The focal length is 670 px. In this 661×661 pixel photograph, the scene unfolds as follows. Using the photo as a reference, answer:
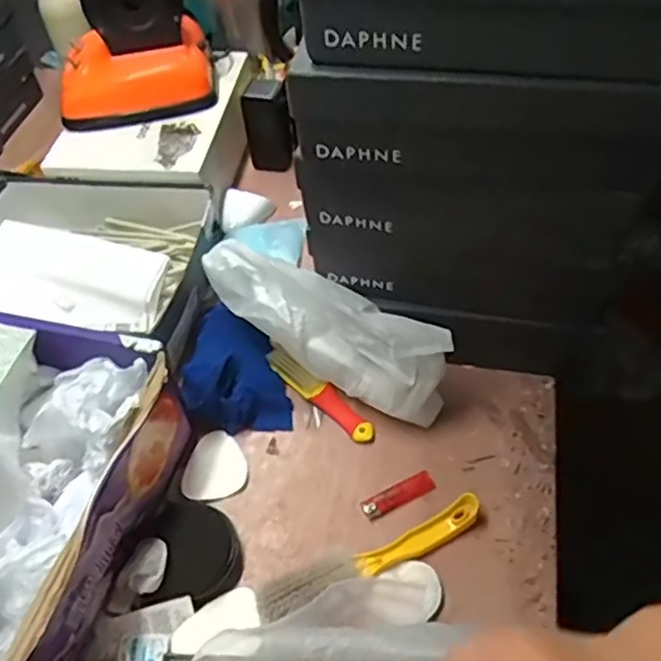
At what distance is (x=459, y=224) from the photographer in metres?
0.618

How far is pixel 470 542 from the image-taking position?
0.653 m

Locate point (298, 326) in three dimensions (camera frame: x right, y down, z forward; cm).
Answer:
(-3.5, -0.4, 71.8)

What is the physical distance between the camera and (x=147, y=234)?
0.906 m

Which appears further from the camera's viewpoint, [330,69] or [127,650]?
[127,650]

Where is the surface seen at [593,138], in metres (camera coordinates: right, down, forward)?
(0.202, -0.147, 0.511)

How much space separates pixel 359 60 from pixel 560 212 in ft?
0.707

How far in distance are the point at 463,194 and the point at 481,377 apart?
265 mm

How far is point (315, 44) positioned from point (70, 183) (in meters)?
0.515

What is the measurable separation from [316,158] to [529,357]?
0.678 metres

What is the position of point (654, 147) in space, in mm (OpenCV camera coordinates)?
(245, -139, 505)

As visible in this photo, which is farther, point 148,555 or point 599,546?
point 599,546

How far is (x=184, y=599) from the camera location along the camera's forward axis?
0.621 m

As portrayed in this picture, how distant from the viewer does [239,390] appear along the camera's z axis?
0.743 m

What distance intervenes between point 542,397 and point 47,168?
0.696 meters

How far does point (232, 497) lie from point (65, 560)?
0.198 m

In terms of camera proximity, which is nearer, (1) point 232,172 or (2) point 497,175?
(2) point 497,175

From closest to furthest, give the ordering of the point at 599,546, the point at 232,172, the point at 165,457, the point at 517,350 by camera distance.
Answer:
the point at 165,457
the point at 232,172
the point at 517,350
the point at 599,546

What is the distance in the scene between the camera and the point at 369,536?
2.211ft

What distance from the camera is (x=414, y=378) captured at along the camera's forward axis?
69.5 centimetres

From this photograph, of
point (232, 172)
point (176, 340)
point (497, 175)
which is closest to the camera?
point (497, 175)

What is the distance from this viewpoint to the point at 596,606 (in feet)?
4.334

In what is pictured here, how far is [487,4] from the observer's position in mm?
458
